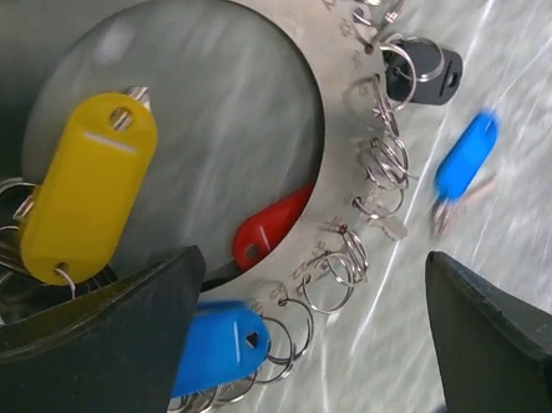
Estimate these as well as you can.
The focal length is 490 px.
Measure the width of the yellow tag seen at column 71, row 230 from the image. (in cm) Roughly is fine. Number only.
2
What distance separates the blue tag seen at column 226, row 348 from the yellow tag seen at column 71, row 230 in cm? Roughly is fine. Number only.
6
Need the yellow tag seen at column 71, row 230's length. (in cm) Roughly is fine. Number only.
5
Tell me the distance between the camera and the yellow tag seen at column 71, row 230. (in cm) Roughly is fine. Number only.
11
